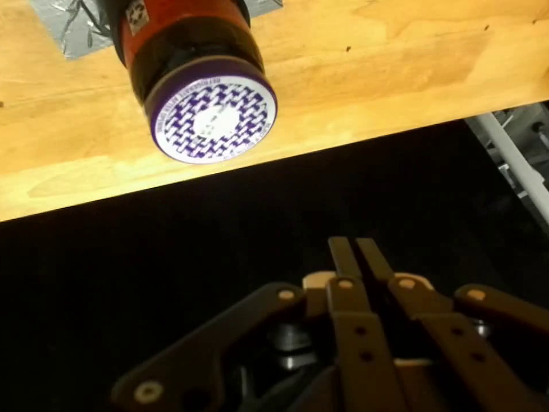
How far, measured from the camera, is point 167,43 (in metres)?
0.199

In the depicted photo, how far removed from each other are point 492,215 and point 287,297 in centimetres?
76.5

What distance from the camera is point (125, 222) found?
0.660m

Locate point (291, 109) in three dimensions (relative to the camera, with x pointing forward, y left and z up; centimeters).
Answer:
(44.3, -1.8, 10.2)

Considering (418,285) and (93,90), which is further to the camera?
(93,90)

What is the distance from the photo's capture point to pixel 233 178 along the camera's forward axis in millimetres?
728

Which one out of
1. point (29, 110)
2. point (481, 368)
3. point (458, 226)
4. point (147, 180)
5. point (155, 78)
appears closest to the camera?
point (481, 368)

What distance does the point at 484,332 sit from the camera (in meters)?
0.113

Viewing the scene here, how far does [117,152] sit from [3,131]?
0.095m

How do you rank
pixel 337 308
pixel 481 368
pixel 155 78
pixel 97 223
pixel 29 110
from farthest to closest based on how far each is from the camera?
1. pixel 97 223
2. pixel 29 110
3. pixel 155 78
4. pixel 337 308
5. pixel 481 368

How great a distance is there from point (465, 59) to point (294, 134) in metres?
0.210

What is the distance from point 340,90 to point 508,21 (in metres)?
0.190

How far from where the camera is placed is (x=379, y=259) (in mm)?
148

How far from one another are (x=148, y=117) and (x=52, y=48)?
154 mm

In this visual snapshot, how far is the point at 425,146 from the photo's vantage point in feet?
2.728

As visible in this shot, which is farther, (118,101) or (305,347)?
(118,101)

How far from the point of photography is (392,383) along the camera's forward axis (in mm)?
79

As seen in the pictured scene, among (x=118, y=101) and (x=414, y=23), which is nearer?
(x=118, y=101)

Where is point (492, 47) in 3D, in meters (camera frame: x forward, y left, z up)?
(0.470, -0.245, 0.177)

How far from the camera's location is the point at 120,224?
0.658 metres

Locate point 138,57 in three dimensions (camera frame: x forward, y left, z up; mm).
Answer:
(210, 68, 74)

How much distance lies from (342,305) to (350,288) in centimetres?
1.1

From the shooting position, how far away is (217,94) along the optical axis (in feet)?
0.652
